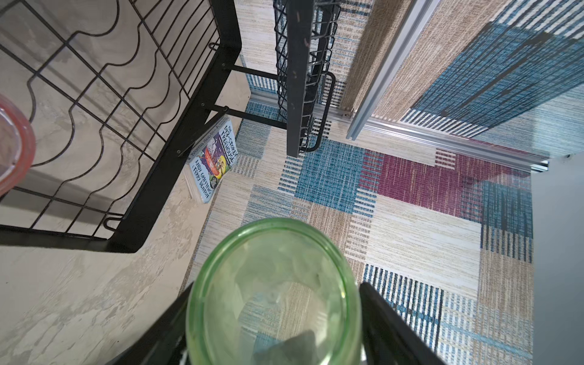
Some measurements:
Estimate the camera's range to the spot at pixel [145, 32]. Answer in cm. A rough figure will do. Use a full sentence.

The spot at pixel [145, 32] lies at roughly 28 centimetres from the camera.

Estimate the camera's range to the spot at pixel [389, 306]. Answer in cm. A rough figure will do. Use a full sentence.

The spot at pixel [389, 306] lies at roughly 8 centimetres from the camera.

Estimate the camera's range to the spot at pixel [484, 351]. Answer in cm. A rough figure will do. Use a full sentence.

The spot at pixel [484, 351] lies at roughly 54 centimetres from the camera.

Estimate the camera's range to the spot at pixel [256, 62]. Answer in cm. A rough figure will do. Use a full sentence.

The spot at pixel [256, 62] lies at roughly 59 centimetres from the camera.

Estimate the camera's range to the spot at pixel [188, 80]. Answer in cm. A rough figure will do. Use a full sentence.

The spot at pixel [188, 80] lies at roughly 38 centimetres from the camera.

